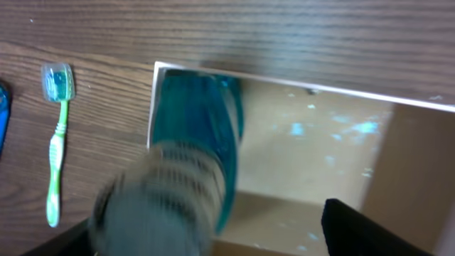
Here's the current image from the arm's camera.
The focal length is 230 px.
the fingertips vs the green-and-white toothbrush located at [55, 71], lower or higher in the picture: lower
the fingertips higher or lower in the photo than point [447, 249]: higher
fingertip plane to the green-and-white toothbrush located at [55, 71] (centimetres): 14.2
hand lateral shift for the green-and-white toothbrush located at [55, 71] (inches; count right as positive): -6.3
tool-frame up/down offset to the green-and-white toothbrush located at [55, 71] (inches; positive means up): 1.2
